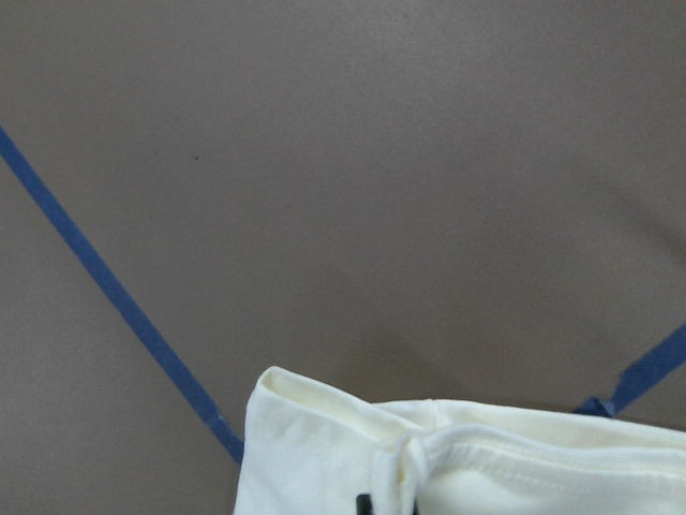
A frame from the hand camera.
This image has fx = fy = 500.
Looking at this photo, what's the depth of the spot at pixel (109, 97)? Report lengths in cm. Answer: 24.0 centimetres
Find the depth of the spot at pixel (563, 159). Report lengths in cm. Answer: 18.4 centimetres
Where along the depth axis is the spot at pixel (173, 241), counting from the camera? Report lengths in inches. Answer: 9.1 inches
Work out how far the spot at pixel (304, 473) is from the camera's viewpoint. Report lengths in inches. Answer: 7.7 inches
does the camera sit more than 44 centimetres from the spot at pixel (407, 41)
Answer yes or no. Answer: no
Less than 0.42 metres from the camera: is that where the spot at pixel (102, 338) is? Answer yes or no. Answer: yes
